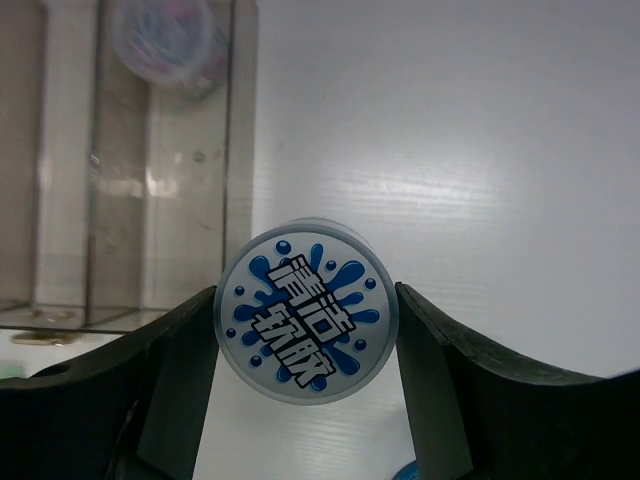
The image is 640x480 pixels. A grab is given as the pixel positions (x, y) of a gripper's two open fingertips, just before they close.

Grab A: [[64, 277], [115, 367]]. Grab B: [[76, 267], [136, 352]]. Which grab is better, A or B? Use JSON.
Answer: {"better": "B", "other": "slips"}

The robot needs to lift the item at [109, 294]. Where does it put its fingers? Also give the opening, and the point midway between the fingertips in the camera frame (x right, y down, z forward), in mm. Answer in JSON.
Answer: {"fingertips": [[79, 275], [126, 343]], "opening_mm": 53, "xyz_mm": [-138, 42, 246]}

